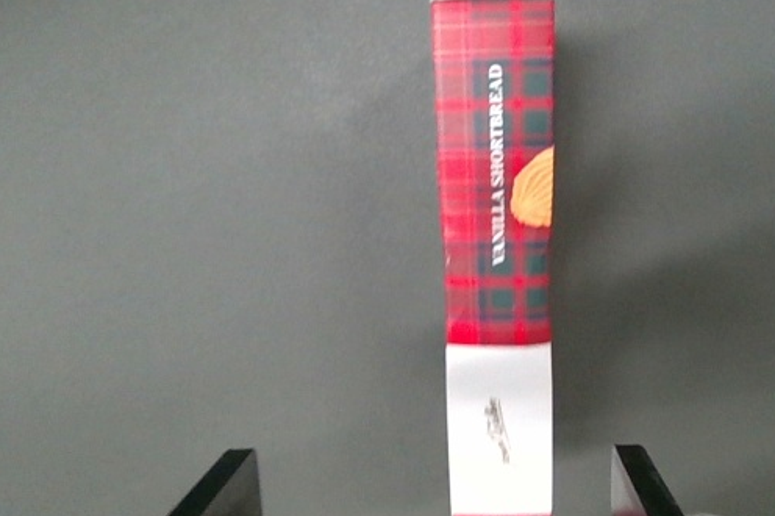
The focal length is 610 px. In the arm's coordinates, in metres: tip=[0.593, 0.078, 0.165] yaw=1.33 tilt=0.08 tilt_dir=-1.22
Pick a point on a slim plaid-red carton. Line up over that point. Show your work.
Slim plaid-red carton: pixel (499, 233)
Going straight down, the gripper lands at: (453, 363)
Offset right in the picture ≈ 0.017 m
Offset up in the picture ≈ 0.048 m
Picture right, in the arm's axes = (cos(yaw), sin(yaw)) = (cos(1.33), sin(1.33)) = (0.238, 0.971)
Picture up, in the arm's axes = (-sin(yaw), cos(yaw)) = (-0.971, 0.238)
Move = offset right × picture right + offset up × picture up = 0.017 × (0.238, 0.971) + 0.048 × (-0.971, 0.238) = (-0.043, 0.028) m
Target = tip + move = (0.593, 0.078) + (-0.043, 0.028) = (0.550, 0.106) m
Distance to move = √((-0.043)² + 0.028²) = 0.051 m
Already lined up (within 0.02 m)? 0.051 ≥ 0.02, so no
